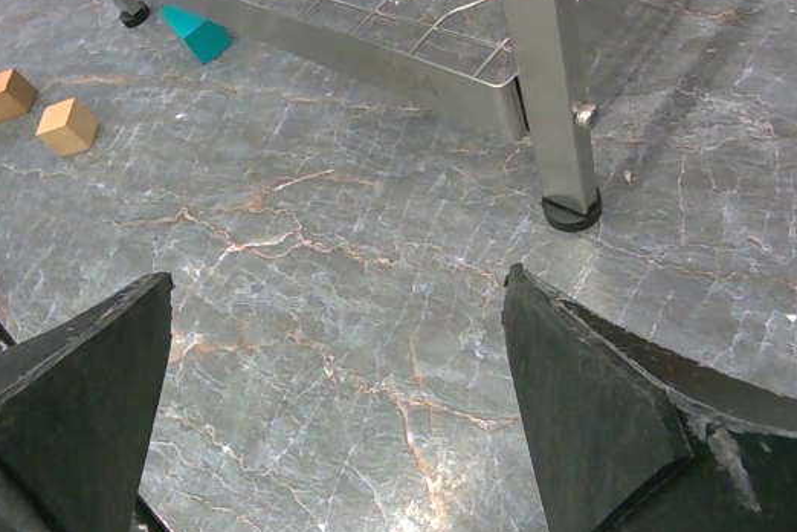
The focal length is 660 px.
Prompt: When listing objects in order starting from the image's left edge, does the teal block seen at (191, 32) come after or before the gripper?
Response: Before.

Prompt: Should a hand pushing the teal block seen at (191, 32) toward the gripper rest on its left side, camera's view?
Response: Yes.

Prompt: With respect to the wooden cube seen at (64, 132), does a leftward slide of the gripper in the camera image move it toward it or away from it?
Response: Toward it.

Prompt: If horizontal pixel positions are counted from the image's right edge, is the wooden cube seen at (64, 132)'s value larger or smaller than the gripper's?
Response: Larger.

